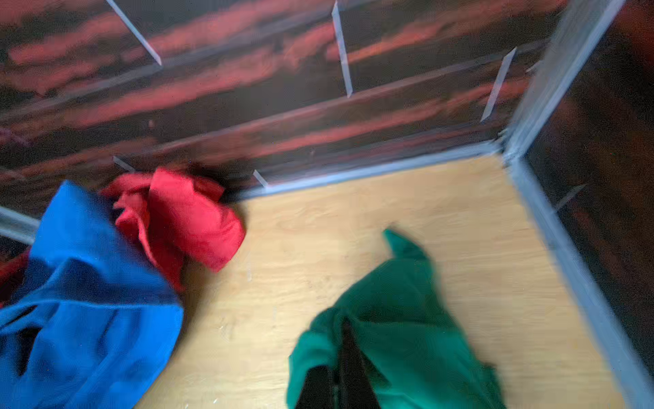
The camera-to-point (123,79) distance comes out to 28.6 cm.
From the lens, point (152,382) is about 32.6 cm away.
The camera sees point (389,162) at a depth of 42.6 cm.
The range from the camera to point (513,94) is 32.0 cm.
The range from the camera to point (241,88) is 29.9 cm.
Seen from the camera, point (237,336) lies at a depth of 35.7 cm.
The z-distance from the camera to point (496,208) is 35.9 cm.
